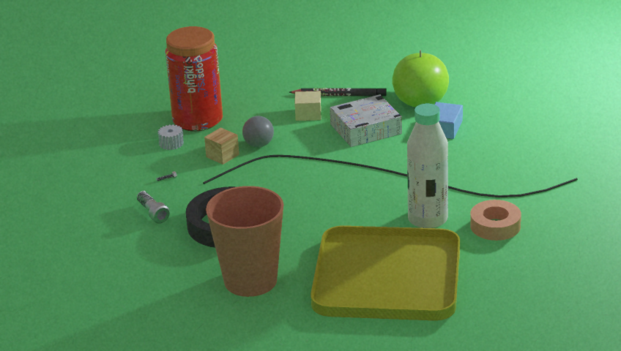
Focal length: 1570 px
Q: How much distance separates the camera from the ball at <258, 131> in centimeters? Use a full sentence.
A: The ball at <258, 131> lies at roughly 211 cm from the camera.
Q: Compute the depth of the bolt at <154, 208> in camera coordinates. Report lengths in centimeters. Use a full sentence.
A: Relative to the camera, the bolt at <154, 208> sits at a depth of 198 cm.
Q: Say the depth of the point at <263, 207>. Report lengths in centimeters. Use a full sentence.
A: The point at <263, 207> appears at a camera distance of 186 cm.
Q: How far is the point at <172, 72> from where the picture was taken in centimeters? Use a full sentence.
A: The estimated depth of the point at <172, 72> from the camera is 214 cm.
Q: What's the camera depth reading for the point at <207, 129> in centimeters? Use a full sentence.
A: Relative to the camera, the point at <207, 129> sits at a depth of 218 cm.
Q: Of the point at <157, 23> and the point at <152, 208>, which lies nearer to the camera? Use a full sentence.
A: The nearer to the camera, of the point at <157, 23> and the point at <152, 208>, is the point at <152, 208>.
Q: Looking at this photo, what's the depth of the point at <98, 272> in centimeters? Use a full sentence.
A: The depth of the point at <98, 272> is 191 cm.
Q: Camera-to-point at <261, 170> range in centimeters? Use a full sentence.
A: The distance between the lens and the point at <261, 170> is 209 cm.
